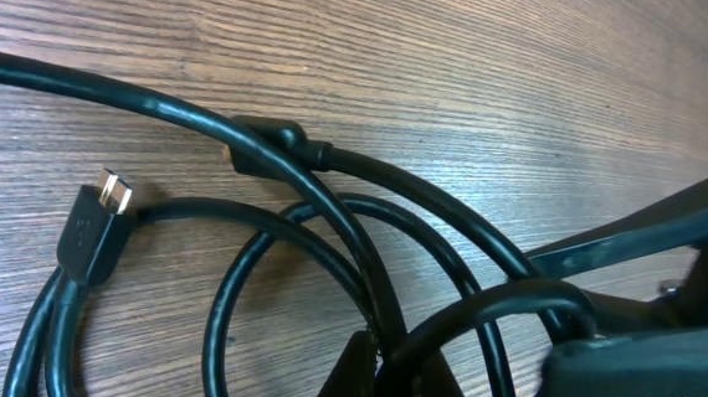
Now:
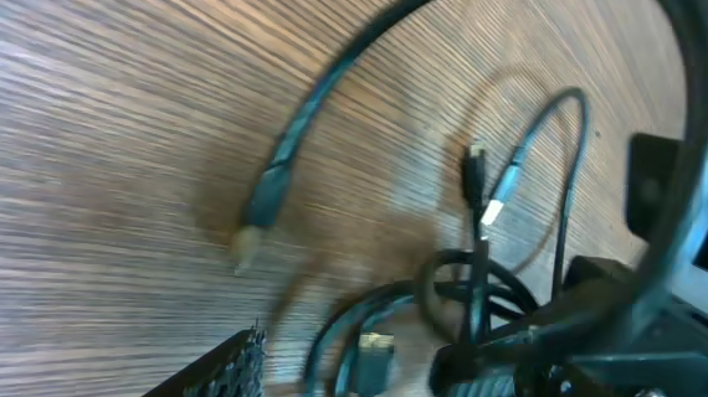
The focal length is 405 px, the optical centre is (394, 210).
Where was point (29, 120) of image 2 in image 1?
out of view
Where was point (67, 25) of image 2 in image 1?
out of view
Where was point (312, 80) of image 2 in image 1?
out of view
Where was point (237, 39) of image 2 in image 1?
out of view
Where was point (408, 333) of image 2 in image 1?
[282, 325]
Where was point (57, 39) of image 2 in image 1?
out of view
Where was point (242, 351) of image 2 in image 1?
on the gripper
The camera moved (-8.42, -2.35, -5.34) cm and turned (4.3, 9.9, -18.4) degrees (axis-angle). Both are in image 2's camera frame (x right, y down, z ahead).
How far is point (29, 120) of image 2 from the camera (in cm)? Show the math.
In image 1: out of view, so can't triangulate
Estimated depth ~ 8.7 cm
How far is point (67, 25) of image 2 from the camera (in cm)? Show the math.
In image 1: out of view, so can't triangulate
Estimated depth ~ 8.9 cm
